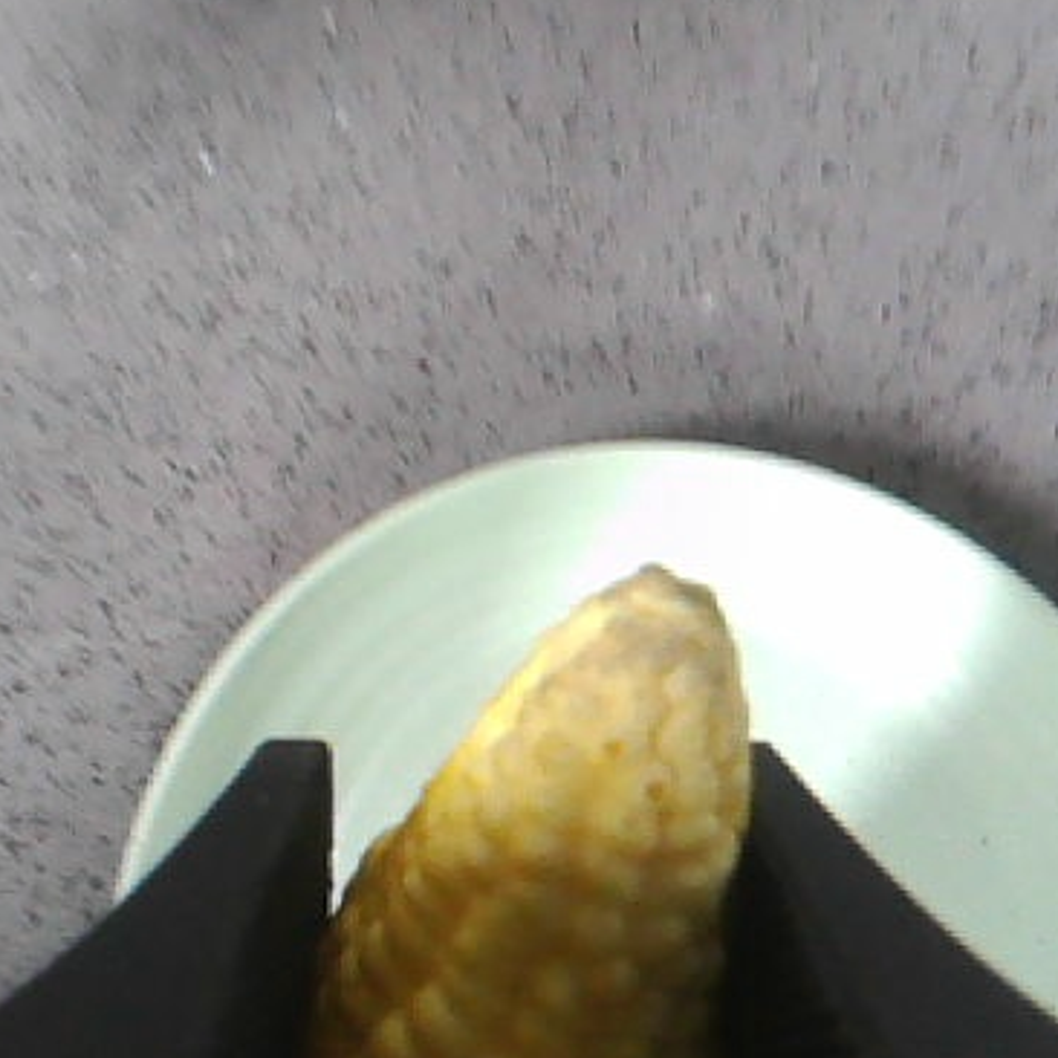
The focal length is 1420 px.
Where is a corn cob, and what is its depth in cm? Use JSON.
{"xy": [513, 1056], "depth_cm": 9.7}
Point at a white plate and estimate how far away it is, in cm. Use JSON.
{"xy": [932, 695], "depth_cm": 26.0}
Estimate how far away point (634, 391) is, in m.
0.295
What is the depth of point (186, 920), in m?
0.088
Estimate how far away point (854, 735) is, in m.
0.265
